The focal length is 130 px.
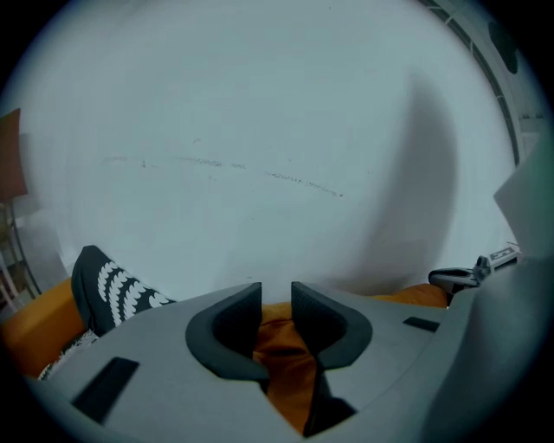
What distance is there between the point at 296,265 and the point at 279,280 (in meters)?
0.040

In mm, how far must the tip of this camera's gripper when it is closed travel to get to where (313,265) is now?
96

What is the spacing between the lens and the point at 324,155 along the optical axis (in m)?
0.156

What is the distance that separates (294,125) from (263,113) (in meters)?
0.045

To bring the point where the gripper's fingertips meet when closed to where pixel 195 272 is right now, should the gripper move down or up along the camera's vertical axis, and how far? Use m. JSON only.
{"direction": "down", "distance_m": 0.043}

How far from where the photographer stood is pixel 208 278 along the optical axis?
0.662ft

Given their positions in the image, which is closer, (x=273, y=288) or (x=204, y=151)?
(x=204, y=151)

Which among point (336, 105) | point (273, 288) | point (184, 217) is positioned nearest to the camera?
point (336, 105)

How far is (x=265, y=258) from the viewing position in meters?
0.190

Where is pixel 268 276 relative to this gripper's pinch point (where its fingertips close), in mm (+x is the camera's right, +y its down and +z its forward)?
(-22, 38, 87)

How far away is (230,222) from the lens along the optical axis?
178mm

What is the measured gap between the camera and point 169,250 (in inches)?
7.59

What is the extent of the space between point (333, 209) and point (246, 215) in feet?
0.395

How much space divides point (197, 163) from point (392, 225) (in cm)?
31.5

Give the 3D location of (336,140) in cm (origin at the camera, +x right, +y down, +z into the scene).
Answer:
(7.8, -10.5, 15.1)

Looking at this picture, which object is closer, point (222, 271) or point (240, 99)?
point (240, 99)

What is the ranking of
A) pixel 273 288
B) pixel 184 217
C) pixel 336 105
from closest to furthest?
pixel 336 105
pixel 184 217
pixel 273 288

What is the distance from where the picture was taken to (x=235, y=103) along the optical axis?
0.141 metres

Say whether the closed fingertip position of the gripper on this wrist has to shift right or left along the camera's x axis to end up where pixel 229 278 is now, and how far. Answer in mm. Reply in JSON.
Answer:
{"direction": "left", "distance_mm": 87}

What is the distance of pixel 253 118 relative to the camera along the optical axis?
14.7 cm

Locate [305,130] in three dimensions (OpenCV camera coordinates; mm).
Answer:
(37, -116, 149)

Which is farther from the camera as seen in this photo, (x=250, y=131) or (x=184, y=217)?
(x=184, y=217)

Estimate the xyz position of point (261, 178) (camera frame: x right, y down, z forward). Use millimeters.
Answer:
(-20, -52, 165)

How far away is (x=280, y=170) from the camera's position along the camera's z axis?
162 millimetres

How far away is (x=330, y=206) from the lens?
171mm

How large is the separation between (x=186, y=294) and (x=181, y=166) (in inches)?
9.60
